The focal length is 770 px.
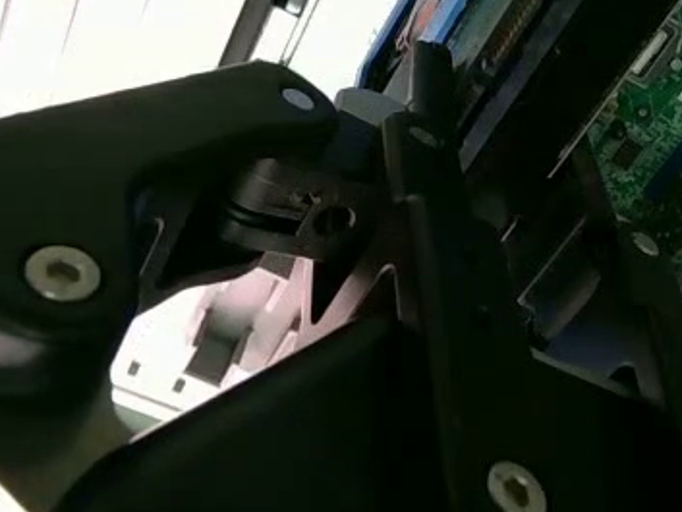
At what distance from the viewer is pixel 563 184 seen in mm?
138

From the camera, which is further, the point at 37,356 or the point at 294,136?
the point at 294,136

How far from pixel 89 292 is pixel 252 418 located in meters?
0.019

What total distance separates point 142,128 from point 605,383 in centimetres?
6.4

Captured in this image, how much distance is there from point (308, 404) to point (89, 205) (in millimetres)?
30

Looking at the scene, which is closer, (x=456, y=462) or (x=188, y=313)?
(x=456, y=462)

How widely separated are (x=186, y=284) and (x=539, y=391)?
49 millimetres

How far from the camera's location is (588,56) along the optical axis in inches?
5.08

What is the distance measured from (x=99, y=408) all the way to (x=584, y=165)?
3.84 inches

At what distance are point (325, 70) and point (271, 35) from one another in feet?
0.093

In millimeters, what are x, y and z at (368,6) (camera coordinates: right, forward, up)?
(11, 299, 100)

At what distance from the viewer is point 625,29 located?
0.413 ft

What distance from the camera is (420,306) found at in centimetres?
8.4

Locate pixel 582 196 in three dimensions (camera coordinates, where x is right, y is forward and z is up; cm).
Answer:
(4.3, 13.1, 1.0)

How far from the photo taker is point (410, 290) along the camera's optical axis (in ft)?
0.289

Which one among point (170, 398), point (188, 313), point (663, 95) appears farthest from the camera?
point (170, 398)

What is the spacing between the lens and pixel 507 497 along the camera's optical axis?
0.068 m

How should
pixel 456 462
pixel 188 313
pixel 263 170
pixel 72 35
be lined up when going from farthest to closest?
pixel 188 313, pixel 72 35, pixel 263 170, pixel 456 462

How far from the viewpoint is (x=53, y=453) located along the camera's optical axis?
72 mm

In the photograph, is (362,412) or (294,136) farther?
(294,136)

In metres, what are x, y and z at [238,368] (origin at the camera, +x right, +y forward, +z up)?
(-0.080, 0.640, -0.089)

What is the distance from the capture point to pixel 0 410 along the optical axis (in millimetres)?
73

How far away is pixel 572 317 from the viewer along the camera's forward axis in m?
0.121
